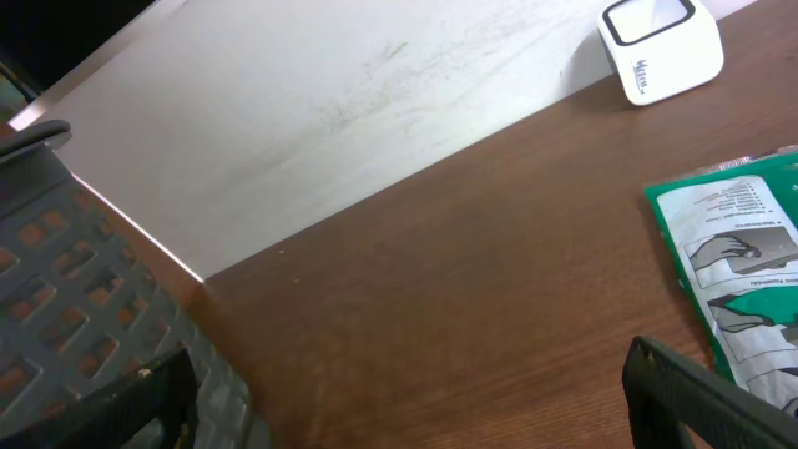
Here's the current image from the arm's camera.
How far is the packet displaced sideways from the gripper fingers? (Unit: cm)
right 21.7
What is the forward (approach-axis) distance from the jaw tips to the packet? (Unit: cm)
17.3
